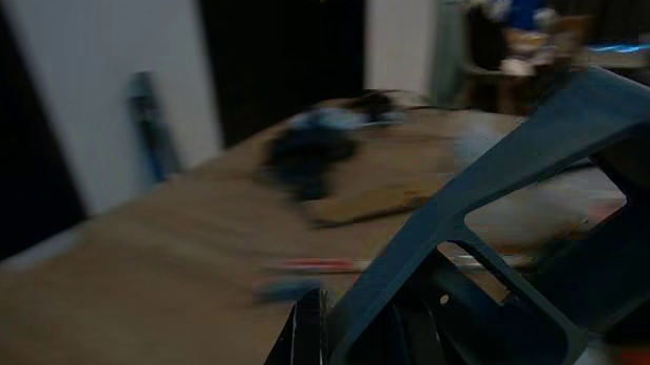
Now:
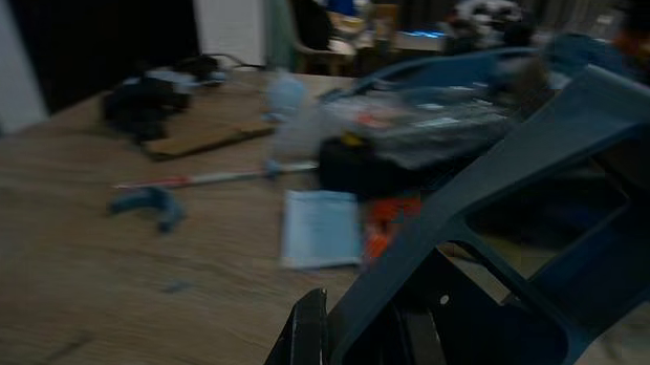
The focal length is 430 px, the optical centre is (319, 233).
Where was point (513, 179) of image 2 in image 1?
on the gripper
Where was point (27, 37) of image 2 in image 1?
[211, 68]
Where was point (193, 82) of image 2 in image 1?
[364, 122]
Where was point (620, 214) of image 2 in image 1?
on the gripper
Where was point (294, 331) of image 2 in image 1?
on the gripper
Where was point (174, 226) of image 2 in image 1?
hidden
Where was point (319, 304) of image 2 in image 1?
on the gripper
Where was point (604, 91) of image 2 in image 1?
on the gripper
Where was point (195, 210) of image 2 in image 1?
hidden
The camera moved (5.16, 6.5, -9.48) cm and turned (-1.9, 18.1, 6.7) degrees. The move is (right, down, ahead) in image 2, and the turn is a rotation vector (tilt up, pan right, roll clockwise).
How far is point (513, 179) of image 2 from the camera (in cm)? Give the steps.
Same point in image 1: it moves with the camera, so can't triangulate
Depth ≈ 8.1 cm
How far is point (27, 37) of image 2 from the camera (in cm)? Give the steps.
Same point in image 1: (211, 68)
Lens distortion: small
Without the rotation = (211, 68) rotated by (1.9, -18.1, -6.7) degrees = (21, 49)
Parallax in y = 49 - 37 = 12 px
Pixels from centre = 49 - 233 = -184 px
Depth = (focal length * move down - pixels from centre * move ahead) / parallax = (430 * 6.5 - (-184) * (-9.48)) / 12 = (2795 - 1744.32) / 12 = 1050.68 / 12 = 87.6 cm
